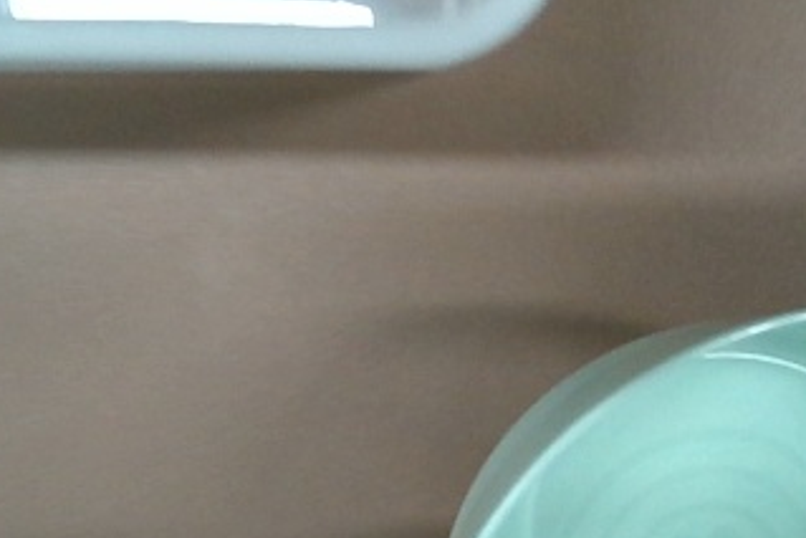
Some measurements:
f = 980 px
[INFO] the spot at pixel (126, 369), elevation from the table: 0.000 m
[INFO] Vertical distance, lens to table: 0.206 m
